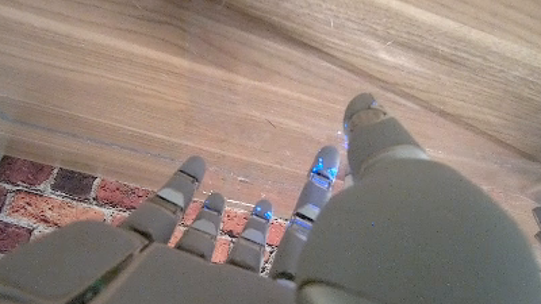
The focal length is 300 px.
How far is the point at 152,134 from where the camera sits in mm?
412

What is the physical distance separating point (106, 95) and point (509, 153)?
0.416m

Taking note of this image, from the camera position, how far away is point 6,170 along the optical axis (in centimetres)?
65.9

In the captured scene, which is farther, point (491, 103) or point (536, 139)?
point (536, 139)

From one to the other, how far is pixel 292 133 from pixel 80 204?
58.3 cm

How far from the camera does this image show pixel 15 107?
414 mm

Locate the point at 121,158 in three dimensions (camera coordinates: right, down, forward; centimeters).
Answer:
(-27.1, 1.3, 54.1)

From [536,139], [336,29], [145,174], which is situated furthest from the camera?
[145,174]

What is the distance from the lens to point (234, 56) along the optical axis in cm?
24.3

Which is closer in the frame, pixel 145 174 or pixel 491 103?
pixel 491 103

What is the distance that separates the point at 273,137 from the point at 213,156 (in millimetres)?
130

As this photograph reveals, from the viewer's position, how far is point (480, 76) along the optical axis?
0.708 ft

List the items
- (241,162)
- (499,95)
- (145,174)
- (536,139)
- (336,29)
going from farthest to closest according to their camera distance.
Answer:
(145,174) → (241,162) → (536,139) → (499,95) → (336,29)

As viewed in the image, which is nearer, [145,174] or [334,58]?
[334,58]

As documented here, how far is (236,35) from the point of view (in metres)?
0.223

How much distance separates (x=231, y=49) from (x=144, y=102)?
5.86 inches

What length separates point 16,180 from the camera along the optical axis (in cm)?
65.7

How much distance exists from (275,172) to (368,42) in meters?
0.278

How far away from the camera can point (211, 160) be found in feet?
1.519

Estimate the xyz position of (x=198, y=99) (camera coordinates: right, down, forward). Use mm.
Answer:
(-73, -47, 310)

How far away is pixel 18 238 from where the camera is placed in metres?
0.621

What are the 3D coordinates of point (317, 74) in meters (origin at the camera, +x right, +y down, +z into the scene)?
(0.036, -0.054, 0.244)

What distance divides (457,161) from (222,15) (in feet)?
0.908
